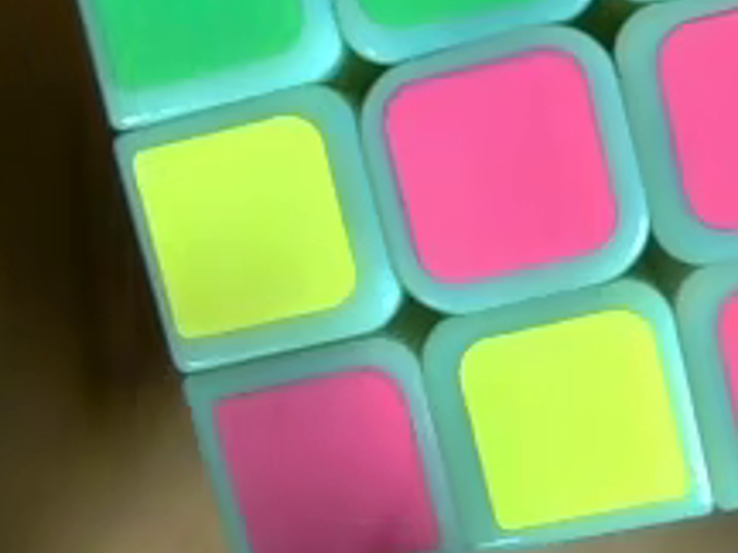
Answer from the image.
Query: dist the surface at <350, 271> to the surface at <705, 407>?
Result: ~3.0 cm
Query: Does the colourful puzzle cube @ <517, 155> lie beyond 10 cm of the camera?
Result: nope
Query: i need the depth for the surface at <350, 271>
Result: ~8.8 cm
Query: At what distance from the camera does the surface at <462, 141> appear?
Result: ~8.5 cm
